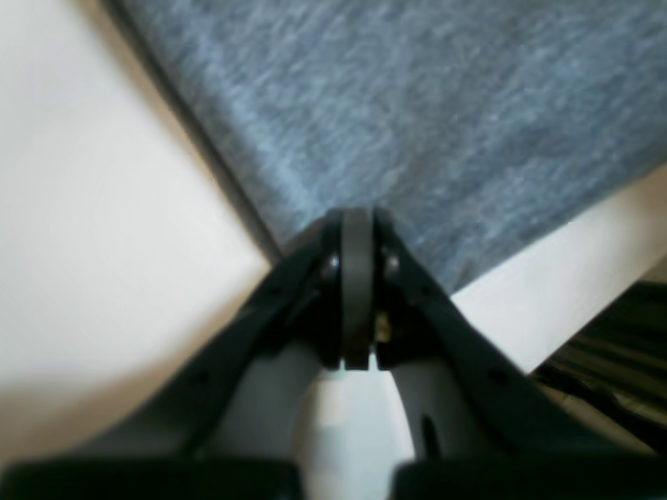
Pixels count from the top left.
which one closer to camera, the point at <444, 319> or the grey cloth located at <444, 112>? Answer in JSON. -> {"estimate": "point at <444, 319>"}
which one closer to camera, the point at <24, 314> or the point at <628, 269>? Answer in JSON. -> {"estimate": "point at <24, 314>"}
How far does the camera sit from the point at <368, 319>? [m] Answer in JSON. -> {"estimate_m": 0.098}
How far is the point at <295, 103> located from the grey cloth located at <444, 112>? [m] Answer in JSON. -> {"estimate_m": 0.047}
